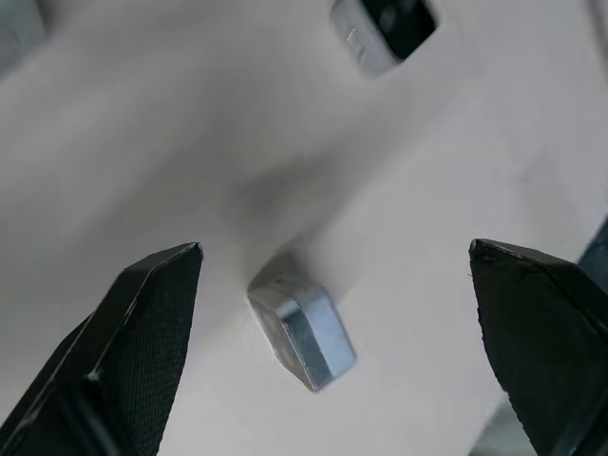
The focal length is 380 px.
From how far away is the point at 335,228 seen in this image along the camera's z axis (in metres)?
0.19

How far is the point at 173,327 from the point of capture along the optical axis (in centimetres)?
8.0

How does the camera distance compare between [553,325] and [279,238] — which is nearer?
[553,325]

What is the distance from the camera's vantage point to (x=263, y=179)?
0.17 metres

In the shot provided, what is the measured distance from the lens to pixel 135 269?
7.4 centimetres

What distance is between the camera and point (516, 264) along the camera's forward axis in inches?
3.13

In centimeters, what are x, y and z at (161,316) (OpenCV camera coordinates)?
(-2.7, 1.8, 7.3)

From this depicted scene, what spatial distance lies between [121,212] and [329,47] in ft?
0.43

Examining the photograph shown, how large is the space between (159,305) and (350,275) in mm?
131

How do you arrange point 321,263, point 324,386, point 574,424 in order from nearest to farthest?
point 574,424 < point 324,386 < point 321,263

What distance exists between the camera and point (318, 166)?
18.8 cm

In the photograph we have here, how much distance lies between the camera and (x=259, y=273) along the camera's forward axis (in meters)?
0.17

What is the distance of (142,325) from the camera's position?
0.07 meters

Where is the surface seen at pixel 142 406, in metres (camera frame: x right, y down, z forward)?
(-0.027, 0.032, 0.065)

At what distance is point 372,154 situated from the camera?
20.4cm

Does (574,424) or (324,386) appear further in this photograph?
(324,386)

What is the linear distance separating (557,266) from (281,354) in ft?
0.37

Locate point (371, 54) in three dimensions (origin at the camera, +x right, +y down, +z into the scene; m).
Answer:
(0.038, -0.088, 0.195)

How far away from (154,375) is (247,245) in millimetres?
101

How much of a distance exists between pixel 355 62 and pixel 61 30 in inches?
5.32

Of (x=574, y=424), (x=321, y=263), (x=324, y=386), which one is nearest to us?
(x=574, y=424)

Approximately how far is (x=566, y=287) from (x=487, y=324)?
1.01 inches

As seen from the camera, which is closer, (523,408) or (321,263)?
(523,408)
